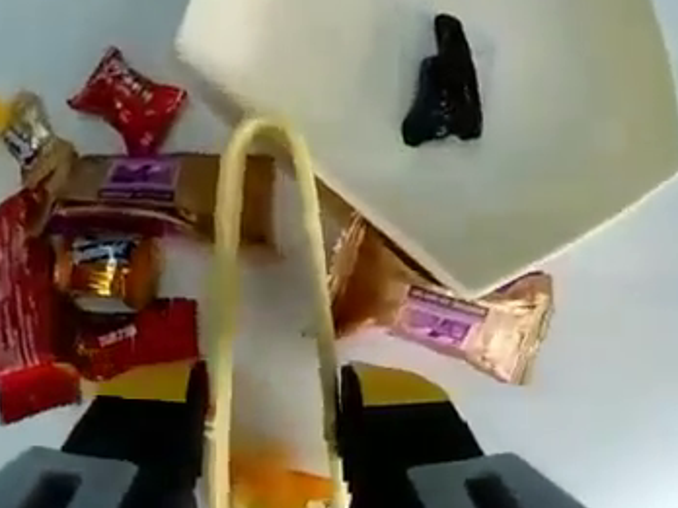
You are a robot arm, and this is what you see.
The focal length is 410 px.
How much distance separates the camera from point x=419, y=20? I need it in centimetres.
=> 14.1
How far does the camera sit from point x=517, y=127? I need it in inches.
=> 5.5
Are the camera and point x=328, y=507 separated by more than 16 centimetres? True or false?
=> false
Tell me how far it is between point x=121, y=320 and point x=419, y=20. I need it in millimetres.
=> 157
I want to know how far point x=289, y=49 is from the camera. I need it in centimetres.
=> 13.7
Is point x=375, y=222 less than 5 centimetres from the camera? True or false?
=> false
